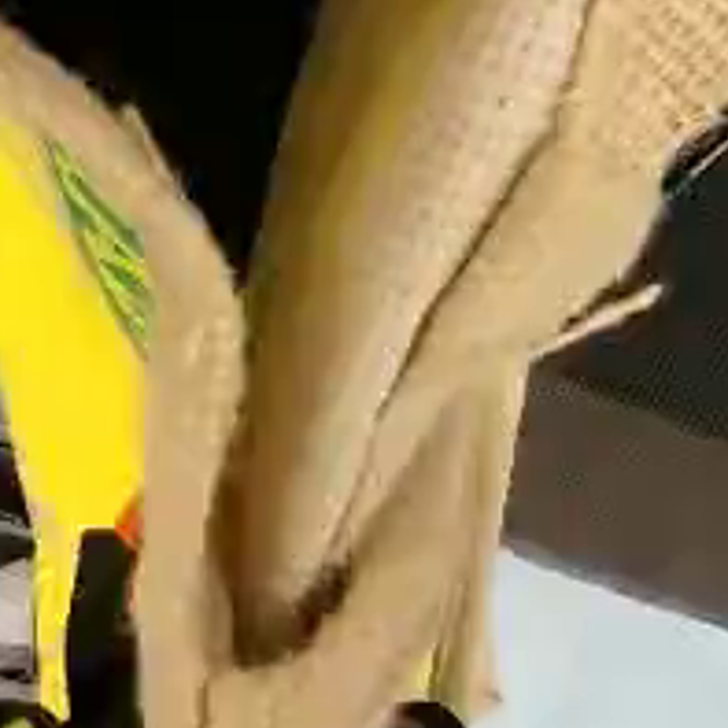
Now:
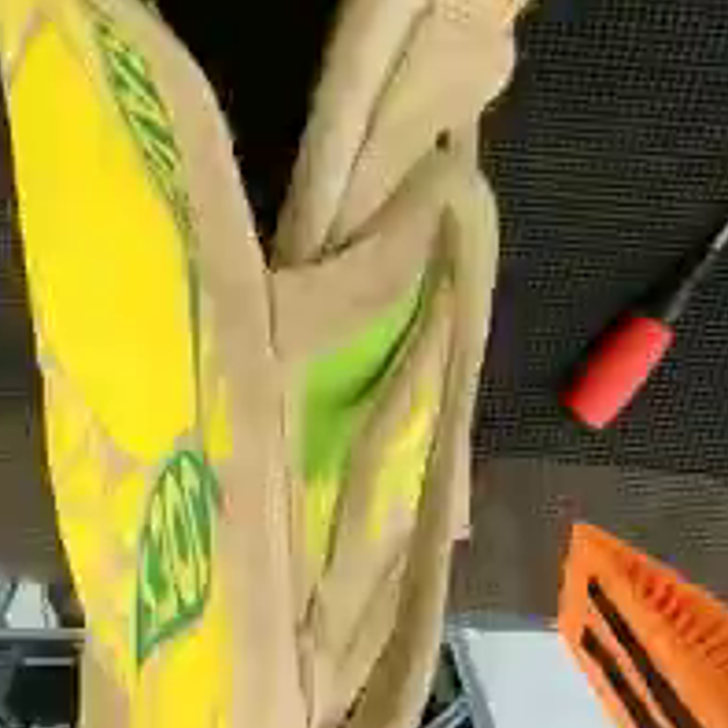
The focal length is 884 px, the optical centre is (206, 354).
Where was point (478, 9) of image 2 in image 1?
moved
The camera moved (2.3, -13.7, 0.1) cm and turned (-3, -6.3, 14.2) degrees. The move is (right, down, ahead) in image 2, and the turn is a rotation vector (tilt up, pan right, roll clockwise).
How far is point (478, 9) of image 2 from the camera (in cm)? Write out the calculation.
In image 1: it moved, so can't triangulate
Estimated depth ≈ 15.6 cm
